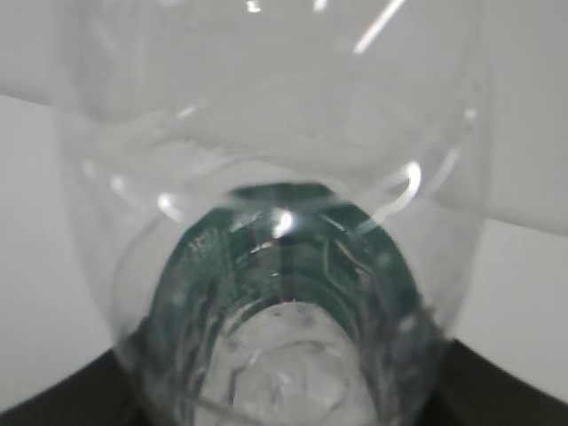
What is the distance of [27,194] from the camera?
359 mm

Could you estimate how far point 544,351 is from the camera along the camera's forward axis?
0.317m

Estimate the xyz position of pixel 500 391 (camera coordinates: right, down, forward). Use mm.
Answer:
(32, 29, 66)

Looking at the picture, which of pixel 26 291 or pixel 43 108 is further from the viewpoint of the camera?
pixel 43 108

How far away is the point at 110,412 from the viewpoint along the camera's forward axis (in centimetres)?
6.1

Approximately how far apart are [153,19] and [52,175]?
0.164 metres

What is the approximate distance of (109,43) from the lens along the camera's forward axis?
15.68 inches

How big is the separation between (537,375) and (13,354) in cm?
32.8

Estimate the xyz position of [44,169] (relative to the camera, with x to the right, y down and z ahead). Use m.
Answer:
(-0.216, -0.025, 0.393)

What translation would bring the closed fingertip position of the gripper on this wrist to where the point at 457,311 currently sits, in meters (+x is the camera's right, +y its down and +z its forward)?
(0.132, 0.063, 0.214)

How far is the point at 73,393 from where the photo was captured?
6.7 centimetres

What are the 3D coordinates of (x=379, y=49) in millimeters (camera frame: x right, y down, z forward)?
(81, -129, 381)

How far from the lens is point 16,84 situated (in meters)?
0.502

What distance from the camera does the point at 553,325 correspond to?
344 millimetres

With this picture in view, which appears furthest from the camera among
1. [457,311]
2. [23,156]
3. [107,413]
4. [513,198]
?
[513,198]

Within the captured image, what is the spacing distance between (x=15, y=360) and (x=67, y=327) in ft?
0.104

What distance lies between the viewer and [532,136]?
0.439 meters

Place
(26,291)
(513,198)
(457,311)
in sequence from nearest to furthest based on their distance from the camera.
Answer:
(26,291) < (457,311) < (513,198)

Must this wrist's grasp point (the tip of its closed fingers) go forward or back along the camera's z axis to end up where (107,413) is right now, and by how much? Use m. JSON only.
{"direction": "back", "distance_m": 0.060}

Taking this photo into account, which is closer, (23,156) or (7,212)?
(7,212)

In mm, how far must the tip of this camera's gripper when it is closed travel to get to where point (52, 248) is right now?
254

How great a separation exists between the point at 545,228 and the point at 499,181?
0.078 m

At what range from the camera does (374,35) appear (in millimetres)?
377

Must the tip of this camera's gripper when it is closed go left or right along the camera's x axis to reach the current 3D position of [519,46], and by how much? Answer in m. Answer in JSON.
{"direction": "right", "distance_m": 0.213}

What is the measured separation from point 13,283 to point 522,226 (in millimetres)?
465

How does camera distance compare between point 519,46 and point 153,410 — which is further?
point 519,46

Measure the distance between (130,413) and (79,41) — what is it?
1.369 ft
